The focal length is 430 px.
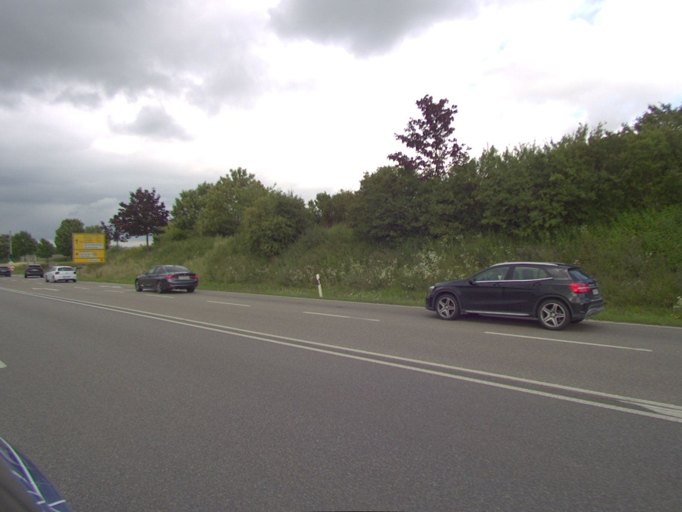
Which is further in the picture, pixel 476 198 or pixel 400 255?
pixel 400 255

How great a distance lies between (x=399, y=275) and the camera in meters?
20.0

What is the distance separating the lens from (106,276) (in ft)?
158

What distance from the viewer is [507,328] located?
982cm

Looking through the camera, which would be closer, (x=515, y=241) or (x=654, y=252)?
(x=654, y=252)

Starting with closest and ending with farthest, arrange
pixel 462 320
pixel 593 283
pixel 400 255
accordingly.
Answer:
pixel 593 283 < pixel 462 320 < pixel 400 255

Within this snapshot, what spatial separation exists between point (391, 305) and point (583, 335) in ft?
26.4

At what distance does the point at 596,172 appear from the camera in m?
16.7

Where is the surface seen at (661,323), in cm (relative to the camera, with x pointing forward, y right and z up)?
(1029, 800, -164)

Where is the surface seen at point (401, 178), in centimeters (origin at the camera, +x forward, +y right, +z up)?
(2291, 329, 405)

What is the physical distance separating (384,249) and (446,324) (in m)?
13.1

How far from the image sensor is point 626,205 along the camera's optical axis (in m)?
17.5

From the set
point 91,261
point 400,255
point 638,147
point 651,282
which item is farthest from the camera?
point 91,261

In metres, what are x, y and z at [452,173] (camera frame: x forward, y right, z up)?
(21.90, 5.83, 4.16)

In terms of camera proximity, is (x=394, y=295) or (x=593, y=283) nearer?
(x=593, y=283)

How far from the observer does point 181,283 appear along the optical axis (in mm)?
21417

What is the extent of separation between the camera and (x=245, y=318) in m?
11.8

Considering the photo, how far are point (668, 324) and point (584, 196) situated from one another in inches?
348

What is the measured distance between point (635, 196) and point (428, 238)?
9045mm

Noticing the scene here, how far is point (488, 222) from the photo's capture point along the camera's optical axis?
18695 mm

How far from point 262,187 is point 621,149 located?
40.6 meters

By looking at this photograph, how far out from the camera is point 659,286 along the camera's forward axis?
12.9m

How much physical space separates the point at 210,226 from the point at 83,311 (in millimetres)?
34499
